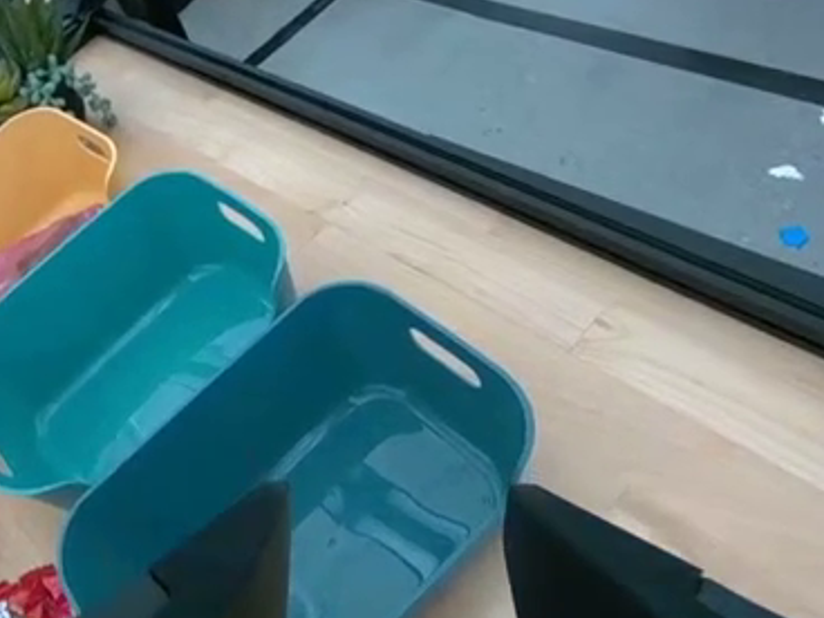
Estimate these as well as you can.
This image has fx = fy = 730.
- Along the approach direction, how far must the gripper still advance to reach the blue-teal bin at (359, 410)? Give it in meters. A rough figure will do.
- 0.28 meters more.
